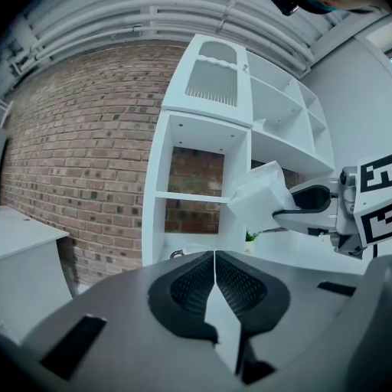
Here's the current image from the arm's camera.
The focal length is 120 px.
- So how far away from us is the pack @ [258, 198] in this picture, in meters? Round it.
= 0.16
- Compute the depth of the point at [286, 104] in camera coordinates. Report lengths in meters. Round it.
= 0.42
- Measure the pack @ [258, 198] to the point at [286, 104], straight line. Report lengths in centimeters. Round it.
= 70
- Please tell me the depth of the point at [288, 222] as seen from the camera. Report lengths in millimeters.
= 136
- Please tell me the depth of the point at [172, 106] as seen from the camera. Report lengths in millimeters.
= 293
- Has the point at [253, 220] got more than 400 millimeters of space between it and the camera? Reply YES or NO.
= NO
